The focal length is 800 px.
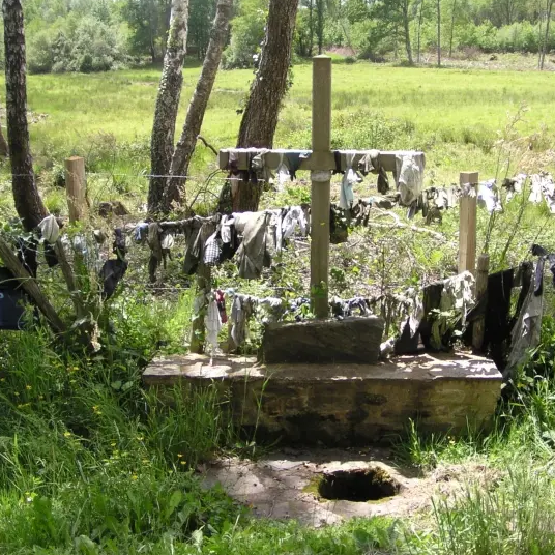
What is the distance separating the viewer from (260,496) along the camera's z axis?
185 inches

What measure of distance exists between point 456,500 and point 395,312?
209 cm

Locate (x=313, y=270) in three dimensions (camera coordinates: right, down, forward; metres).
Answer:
(0.26, -0.05, 5.72)

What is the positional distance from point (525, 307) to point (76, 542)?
3.45m

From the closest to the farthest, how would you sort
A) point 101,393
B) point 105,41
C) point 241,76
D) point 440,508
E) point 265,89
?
point 440,508 → point 101,393 → point 265,89 → point 241,76 → point 105,41

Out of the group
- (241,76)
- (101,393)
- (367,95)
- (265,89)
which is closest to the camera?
(101,393)

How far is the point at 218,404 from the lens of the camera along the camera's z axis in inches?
211

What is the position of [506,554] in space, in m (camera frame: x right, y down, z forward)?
(1.02, 1.23, 3.53)

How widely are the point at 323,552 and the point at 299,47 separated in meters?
69.6

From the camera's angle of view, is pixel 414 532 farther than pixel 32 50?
No

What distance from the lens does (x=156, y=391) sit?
5357 mm

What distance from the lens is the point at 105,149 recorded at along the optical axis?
741 inches

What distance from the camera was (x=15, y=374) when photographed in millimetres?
5491

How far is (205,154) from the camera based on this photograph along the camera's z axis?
692 inches

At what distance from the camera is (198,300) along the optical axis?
5.66 m

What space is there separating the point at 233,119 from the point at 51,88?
817 inches

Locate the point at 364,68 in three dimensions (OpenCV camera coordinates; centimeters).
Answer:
(677, -1614, 6201)

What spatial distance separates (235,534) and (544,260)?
303 cm

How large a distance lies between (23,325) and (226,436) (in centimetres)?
162

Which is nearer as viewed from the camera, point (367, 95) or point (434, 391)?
point (434, 391)

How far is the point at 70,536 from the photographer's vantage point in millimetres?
3906

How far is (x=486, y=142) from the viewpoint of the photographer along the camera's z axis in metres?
19.2

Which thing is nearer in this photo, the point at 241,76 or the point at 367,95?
the point at 367,95
